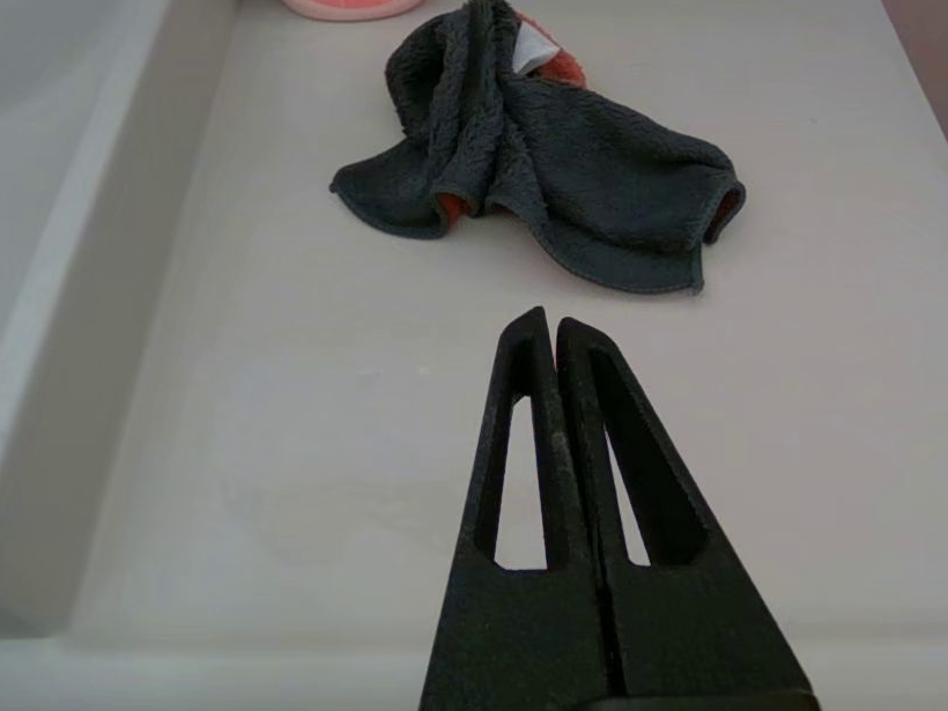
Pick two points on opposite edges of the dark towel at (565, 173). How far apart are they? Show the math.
Real size: about 16.6 cm
Endpoints: (389, 89), (709, 242)
Size in pixels = sqrt((709 - 389)^2 + (242 - 89)^2) = 355 px
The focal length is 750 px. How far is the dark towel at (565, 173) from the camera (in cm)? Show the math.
Distance from the camera = focal length * real size / size in pixels = 750 * 16.6 / 355 = 35.1 cm
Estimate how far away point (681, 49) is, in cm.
40.8
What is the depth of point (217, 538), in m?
0.267
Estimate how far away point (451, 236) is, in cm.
33.9
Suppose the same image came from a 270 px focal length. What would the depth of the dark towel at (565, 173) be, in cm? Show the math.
Distance from the camera = focal length * real size / size in pixels = 270 * 16.6 / 355 = 12.6 cm
